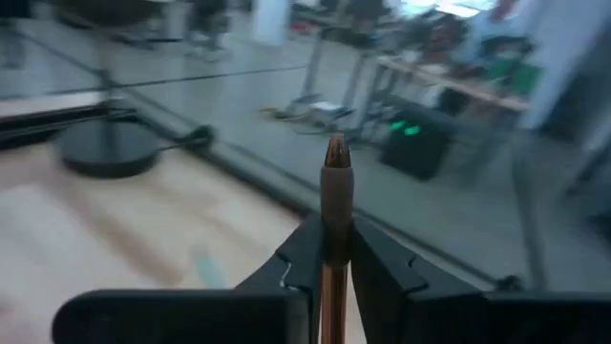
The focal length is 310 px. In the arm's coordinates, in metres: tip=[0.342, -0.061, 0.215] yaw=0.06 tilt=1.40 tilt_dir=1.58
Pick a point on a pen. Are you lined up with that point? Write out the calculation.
Pen: at (335, 191)
Where the gripper would land if it went straight down: (336, 226)
Gap right in the image ≈ -0.005 m
Gap up in the image ≈ -0.005 m, after correcting for the viewing angle (in raw pixels, the point is above the landing spot)
Image right, in the arm's axes = (cos(yaw), sin(yaw)) = (cos(0.06), sin(0.06)) = (0.998, 0.060)
Image up, in the arm's axes = (-sin(yaw), cos(yaw)) = (-0.060, 0.998)
Move = gap right × image right + gap up × image up = -0.005 × (0.998, 0.060) + (-0.005) × (-0.060, 0.998) = (-0.005, -0.005) m
Goal = tip + move = (0.342, -0.061) + (-0.005, -0.005) = (0.337, -0.066) m
Length of the move = √((-0.005)² + (-0.005)²) = 0.007 m
Lined up (within 0.02 m)? 0.007 < 0.02, so yes
